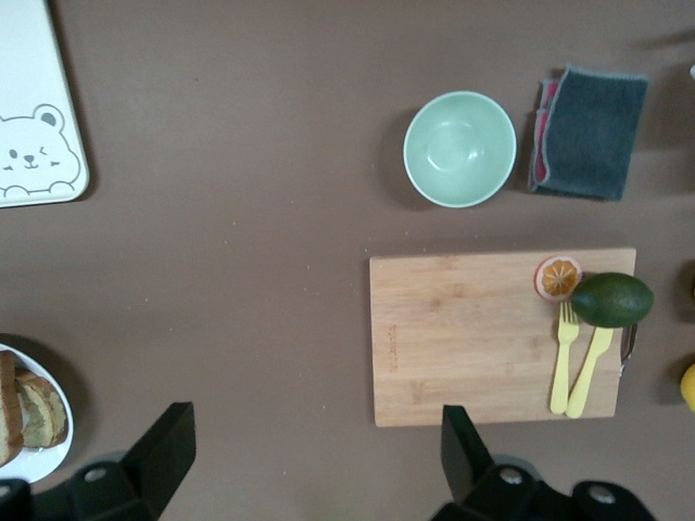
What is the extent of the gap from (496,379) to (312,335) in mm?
253

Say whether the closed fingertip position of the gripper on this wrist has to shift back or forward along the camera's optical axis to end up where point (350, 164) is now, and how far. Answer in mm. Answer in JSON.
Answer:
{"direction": "forward", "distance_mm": 340}

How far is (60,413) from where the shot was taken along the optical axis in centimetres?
54.7

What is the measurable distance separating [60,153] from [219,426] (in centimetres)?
40.9

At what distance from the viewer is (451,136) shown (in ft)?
1.574

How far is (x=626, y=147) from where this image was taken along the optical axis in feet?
1.574

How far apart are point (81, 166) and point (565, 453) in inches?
29.52

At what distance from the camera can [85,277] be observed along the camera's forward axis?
0.541 m

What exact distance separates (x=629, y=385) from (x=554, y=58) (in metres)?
0.441

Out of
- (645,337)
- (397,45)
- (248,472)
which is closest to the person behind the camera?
(397,45)

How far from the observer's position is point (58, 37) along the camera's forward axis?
472 millimetres

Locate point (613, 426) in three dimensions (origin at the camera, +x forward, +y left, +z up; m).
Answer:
(0.588, -0.372, -0.231)

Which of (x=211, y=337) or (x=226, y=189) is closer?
(x=226, y=189)

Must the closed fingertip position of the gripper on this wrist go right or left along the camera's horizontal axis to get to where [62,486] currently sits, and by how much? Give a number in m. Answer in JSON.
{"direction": "left", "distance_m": 0.059}

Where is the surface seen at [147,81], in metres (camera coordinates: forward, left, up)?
(0.482, 0.235, 0.209)

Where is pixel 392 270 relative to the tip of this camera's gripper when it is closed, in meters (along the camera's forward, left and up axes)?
(0.358, -0.063, 0.049)

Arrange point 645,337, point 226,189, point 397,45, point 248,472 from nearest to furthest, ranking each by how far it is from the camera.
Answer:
point 397,45 < point 226,189 < point 645,337 < point 248,472

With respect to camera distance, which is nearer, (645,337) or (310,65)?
(310,65)

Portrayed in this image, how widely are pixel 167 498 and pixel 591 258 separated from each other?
0.531 m

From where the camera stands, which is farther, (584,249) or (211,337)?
(211,337)

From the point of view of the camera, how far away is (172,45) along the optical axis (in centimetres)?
47.3

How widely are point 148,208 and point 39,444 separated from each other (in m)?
0.348

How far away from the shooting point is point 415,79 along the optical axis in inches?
18.90

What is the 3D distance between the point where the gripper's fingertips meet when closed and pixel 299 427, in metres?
0.468

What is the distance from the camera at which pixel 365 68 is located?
0.478 meters

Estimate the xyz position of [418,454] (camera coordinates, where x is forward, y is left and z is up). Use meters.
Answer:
(0.602, -0.099, -0.276)

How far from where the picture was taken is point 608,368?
55.4 cm
